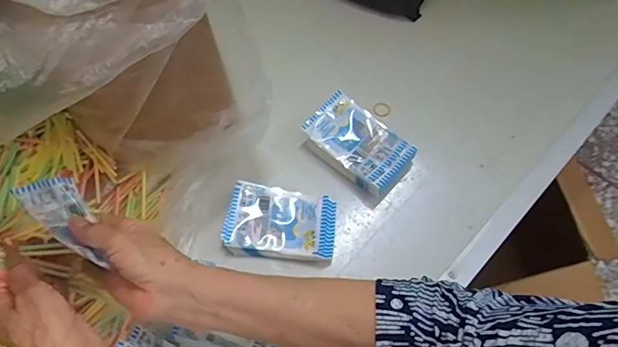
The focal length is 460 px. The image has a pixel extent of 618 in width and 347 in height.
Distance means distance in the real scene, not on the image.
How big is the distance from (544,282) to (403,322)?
0.630 meters

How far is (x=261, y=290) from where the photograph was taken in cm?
36.7

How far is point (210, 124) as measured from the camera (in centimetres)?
45.1

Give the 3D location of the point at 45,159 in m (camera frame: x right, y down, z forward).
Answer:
(-0.275, -0.014, 0.482)

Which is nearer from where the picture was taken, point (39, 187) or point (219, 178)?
point (39, 187)

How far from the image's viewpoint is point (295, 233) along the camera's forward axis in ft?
1.613

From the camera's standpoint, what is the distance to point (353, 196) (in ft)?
1.717

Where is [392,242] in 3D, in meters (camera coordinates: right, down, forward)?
(0.091, 0.075, 0.502)

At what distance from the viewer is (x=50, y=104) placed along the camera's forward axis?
30.2 centimetres

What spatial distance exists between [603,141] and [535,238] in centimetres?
38.1

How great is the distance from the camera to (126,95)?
403 mm

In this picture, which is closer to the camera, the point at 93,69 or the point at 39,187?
the point at 93,69

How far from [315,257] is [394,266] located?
90 mm

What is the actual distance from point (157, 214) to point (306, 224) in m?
0.158

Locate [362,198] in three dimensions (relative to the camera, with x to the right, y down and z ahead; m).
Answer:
(0.061, 0.028, 0.520)

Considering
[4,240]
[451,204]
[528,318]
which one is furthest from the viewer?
[451,204]

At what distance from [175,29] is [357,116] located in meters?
0.252

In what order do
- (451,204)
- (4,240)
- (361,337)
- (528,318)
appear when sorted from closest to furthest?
(528,318) → (361,337) → (4,240) → (451,204)

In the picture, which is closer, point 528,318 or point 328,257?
point 528,318

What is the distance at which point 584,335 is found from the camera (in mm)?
271

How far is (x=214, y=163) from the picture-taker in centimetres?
50.6

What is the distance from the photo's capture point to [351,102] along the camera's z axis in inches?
20.94

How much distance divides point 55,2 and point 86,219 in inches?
7.81
